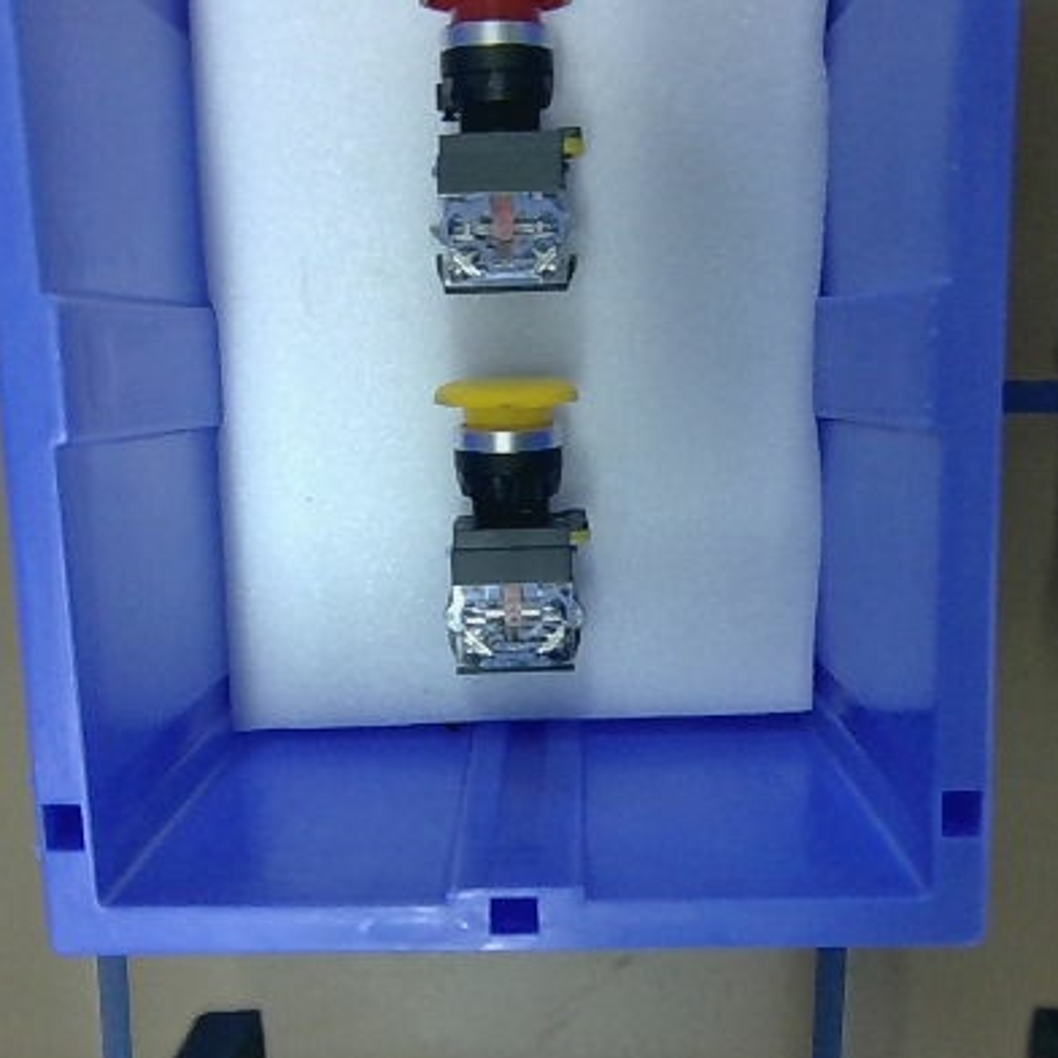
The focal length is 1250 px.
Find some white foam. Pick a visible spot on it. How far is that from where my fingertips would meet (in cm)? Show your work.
Where the fingertips would meet: at (657, 1034), depth: about 16.0 cm
White foam: at (689, 41), depth: about 33.7 cm
Ahead = object depth - fingertip depth = 33.7 - 16.0 = 17.7 cm
Right of the fingertips: about 2.2 cm
Down from the fingertips: about -20.4 cm
Straight-line distance = sqrt(ahead^2 + right^2 + down^2) = sqrt(17.7^2 + 2.2^2 + (-20.4)^2) = 27.1 cm
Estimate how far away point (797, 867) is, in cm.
28.4
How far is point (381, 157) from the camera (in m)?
0.344
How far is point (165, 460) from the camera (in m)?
0.315
